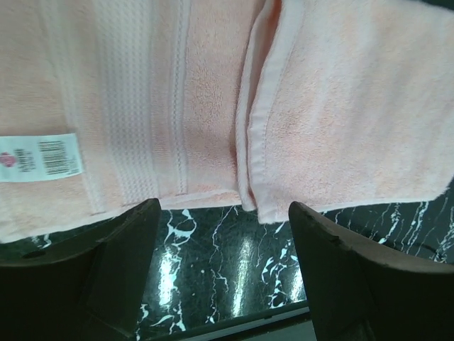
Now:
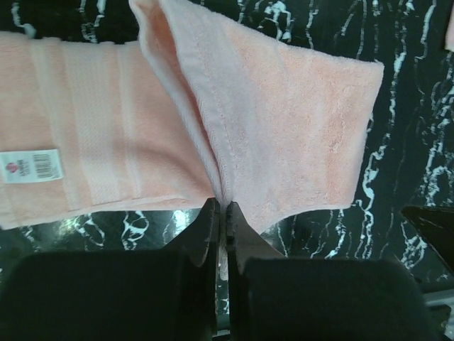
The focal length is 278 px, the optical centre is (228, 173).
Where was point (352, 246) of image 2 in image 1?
[402, 232]
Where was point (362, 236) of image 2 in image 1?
[413, 223]
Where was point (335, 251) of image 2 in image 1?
[385, 239]
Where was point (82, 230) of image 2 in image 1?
hidden
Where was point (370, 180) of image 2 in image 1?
hidden
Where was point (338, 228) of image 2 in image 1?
[393, 216]
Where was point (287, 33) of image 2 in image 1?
out of view
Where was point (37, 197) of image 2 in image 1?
[47, 200]
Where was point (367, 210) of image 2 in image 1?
hidden
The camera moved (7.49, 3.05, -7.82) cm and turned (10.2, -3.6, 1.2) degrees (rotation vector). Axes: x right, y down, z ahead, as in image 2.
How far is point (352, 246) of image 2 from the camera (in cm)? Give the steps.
In image 1: (402, 232)
Lens distortion: small
Without the rotation = (402, 232) rotated by (-10.2, 3.6, -1.2) degrees = (440, 286)
Disparity in x = 440 - 352 = 88 px
Pixels from centre = 440 - 228 = 212 px
Depth = (focal length * move right - pixels from centre * move ahead) / disparity = (278 * 7.49 - 212 * (-7.82)) / 88 = (2082.22 - (-1657.84)) / 88 = 3740.06 / 88 = 42.5 cm
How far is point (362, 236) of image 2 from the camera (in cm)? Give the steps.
In image 1: (413, 223)
Lens distortion: small
Without the rotation = (413, 223) rotated by (-10.2, 3.6, -1.2) degrees = (451, 276)
Disparity in x = 451 - 362 = 89 px
Pixels from centre = 451 - 228 = 223 px
Depth = (focal length * move right - pixels from centre * move ahead) / disparity = (278 * 7.49 - 223 * (-7.82)) / 89 = (2082.22 - (-1743.86)) / 89 = 3826.08 / 89 = 43.0 cm
